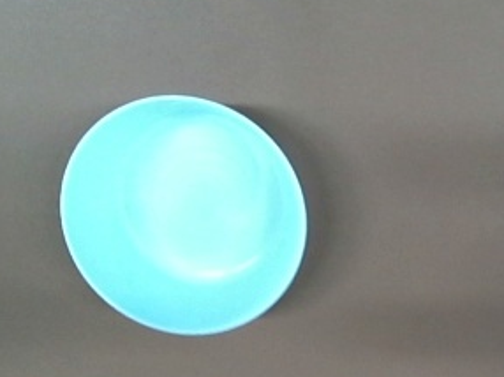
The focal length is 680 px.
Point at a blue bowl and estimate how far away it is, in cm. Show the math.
Position in the image: (184, 214)
Edges: (184, 96), (184, 333)
Span in pixels = 333 − 96 = 237 px
Physical span ≈ 12.0 cm
Depth = focal length × physical span ÷ span in pixels = 680 × 12.0 ÷ 237 = 34.4 cm
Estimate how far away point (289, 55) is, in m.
0.35
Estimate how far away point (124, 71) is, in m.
0.35
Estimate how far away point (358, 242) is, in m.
0.38
